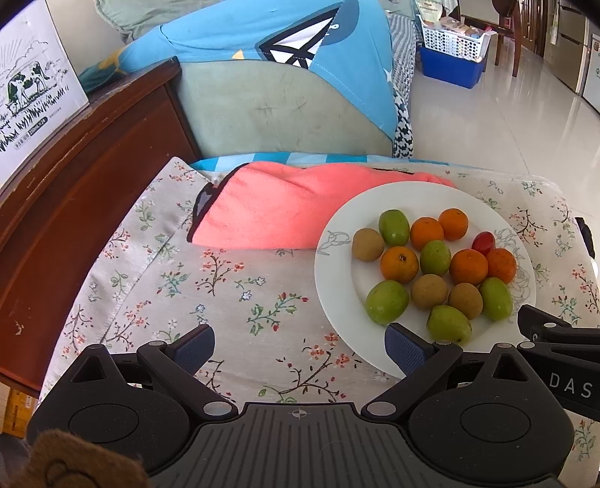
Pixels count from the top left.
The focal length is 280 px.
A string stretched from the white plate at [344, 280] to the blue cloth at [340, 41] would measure 10.4 inches.
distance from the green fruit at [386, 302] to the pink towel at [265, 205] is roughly 6.3 inches
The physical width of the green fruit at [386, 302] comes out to 1.3 inches.
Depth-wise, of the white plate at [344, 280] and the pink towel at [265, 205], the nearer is the white plate.
